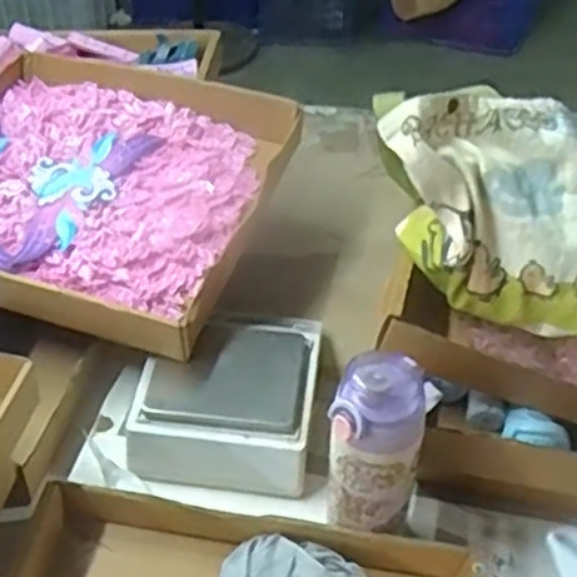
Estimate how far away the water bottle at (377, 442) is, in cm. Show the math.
Opposite edges: (378, 350), (376, 532)
True size ≈ 14.5 cm
Size in the image = √((378 - 376)² + (532 - 350)²) = 182 px
Focal length ≈ 830 px
Depth = focal length · true size / size in the image = 830 · 14.5 / 182 = 66.1 cm
